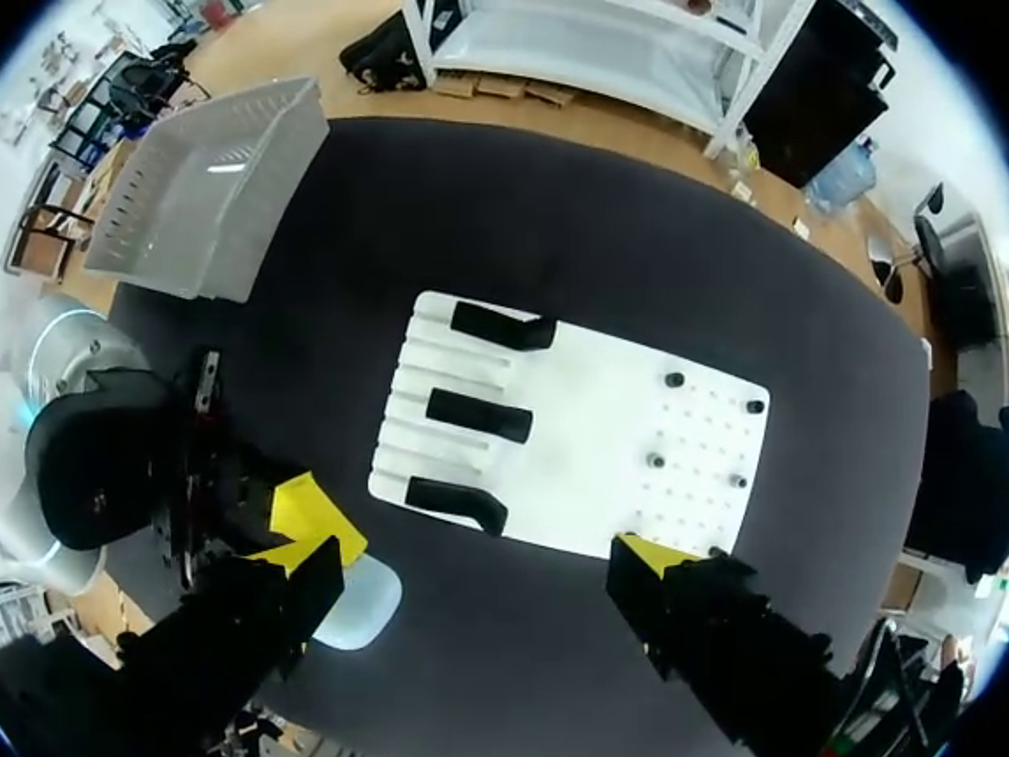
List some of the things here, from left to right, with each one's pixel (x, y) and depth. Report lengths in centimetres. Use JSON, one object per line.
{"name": "black plastic handle", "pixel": [449, 407], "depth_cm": 23.9}
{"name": "black plastic handle", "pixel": [478, 504], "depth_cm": 23.7}
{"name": "black plastic handle", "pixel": [499, 328], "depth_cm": 24.4}
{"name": "white pegboard tray", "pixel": [664, 448], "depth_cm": 25.3}

